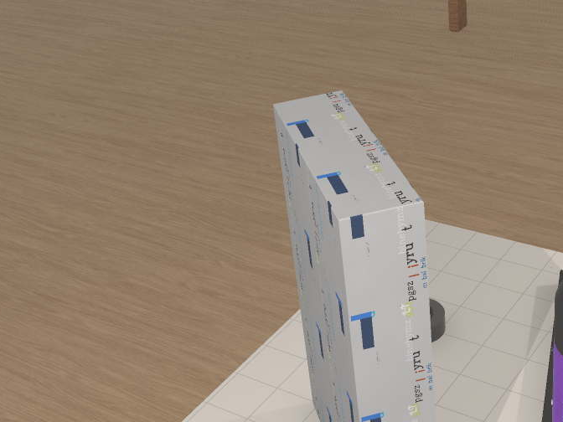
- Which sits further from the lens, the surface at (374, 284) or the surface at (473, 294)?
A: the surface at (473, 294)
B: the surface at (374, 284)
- A: the surface at (473, 294)
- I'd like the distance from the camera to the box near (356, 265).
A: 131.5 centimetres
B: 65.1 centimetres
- B: 65.1 centimetres
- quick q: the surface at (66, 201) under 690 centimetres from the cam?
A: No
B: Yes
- B: Yes
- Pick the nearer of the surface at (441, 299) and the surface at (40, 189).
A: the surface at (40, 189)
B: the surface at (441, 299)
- B: the surface at (441, 299)
